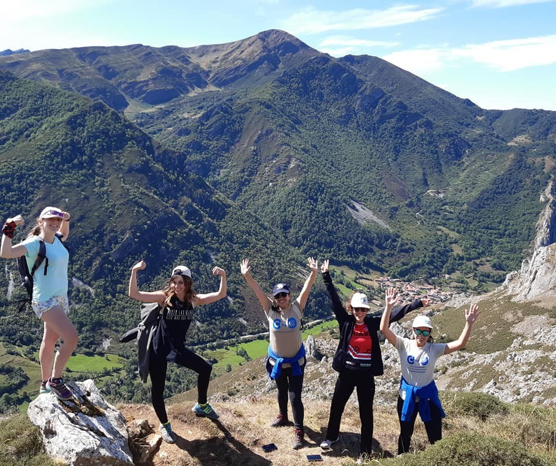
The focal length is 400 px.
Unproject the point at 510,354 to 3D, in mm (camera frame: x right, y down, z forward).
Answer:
(22187, 11605, 38594)

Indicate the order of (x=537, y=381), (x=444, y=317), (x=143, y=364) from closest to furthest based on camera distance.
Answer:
(x=143, y=364)
(x=537, y=381)
(x=444, y=317)

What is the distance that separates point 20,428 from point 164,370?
279 cm

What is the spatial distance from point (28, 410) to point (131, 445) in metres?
2.16

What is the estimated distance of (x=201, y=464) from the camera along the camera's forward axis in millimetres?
8547

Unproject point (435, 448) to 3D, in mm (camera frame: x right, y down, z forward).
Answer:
(2693, 3677, 6902)

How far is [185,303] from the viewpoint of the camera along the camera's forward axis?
856cm

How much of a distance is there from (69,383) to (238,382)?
5090 centimetres

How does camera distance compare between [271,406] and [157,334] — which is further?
[271,406]

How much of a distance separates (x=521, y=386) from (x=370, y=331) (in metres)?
30.2

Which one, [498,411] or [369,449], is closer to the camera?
[369,449]

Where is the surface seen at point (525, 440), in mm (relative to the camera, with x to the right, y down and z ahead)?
(5568, 4687, 9117)

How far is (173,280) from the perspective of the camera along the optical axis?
8523mm

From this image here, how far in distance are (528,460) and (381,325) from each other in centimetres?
317

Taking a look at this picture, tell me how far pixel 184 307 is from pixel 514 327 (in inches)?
2130

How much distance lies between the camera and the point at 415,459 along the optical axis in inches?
269

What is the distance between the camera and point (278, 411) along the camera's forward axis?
458 inches

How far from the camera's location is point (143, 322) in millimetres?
8719

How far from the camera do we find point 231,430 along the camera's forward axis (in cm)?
990

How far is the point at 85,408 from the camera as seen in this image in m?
8.28

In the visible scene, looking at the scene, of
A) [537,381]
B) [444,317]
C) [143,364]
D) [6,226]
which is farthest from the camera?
[444,317]

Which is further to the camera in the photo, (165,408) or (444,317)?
(444,317)

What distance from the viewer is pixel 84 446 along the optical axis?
7.12m
